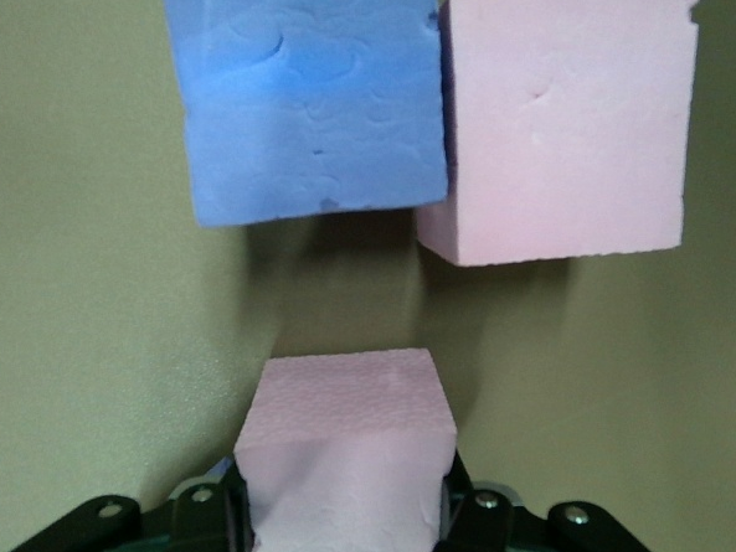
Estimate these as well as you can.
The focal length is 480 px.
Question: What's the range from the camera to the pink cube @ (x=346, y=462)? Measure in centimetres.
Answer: 12.3 cm.

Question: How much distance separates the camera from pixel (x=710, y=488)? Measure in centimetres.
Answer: 20.5 cm.

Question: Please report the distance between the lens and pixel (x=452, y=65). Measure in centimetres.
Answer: 11.0 cm.

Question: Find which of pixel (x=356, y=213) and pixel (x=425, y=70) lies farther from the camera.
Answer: Pixel (x=356, y=213).

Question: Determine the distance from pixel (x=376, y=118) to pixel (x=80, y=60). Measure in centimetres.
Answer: 11.1 cm.

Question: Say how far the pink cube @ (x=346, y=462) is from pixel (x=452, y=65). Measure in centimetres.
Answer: 10.0 cm.

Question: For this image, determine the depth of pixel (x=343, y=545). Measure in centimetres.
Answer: 12.7 cm.

